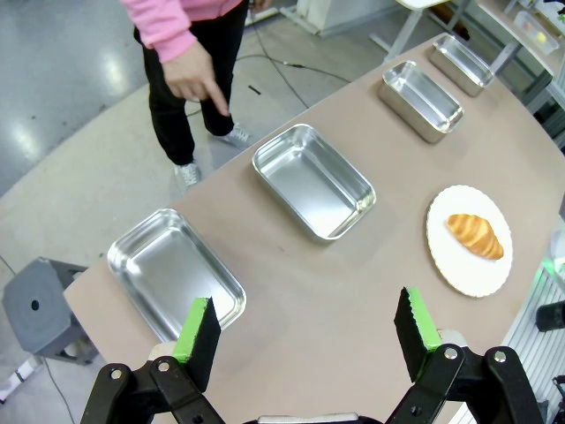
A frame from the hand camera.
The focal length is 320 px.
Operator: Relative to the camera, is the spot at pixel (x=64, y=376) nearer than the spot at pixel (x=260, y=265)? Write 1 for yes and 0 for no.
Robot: 0
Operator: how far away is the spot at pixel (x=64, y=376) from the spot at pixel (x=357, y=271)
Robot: From the spot at pixel (x=357, y=271) to the spot at pixel (x=64, y=376) it is 143.4 cm.
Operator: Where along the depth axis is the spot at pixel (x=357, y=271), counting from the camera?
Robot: The spot at pixel (x=357, y=271) lies at roughly 50.1 cm from the camera.
